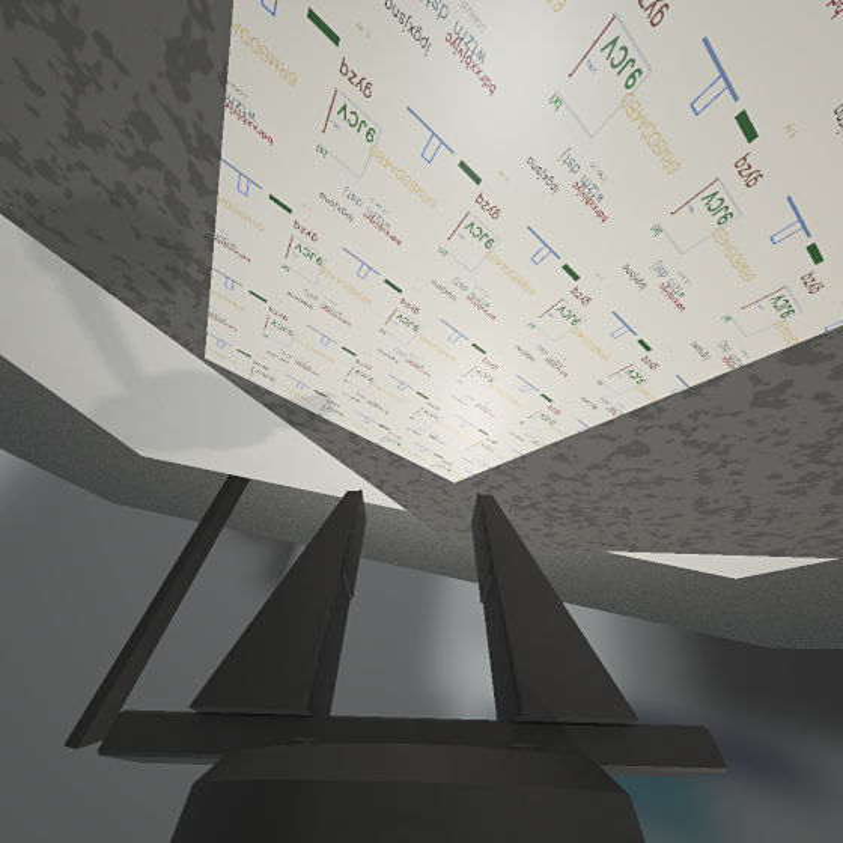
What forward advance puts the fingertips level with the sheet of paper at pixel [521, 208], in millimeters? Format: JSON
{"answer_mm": 62}
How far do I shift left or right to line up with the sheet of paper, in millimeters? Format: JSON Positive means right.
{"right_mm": 33}
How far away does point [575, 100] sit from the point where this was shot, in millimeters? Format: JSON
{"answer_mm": 82}
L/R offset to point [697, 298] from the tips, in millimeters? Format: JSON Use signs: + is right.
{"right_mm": 103}
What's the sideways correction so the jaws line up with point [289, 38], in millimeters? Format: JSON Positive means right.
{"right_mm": -36}
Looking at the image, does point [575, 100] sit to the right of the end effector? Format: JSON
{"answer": true}
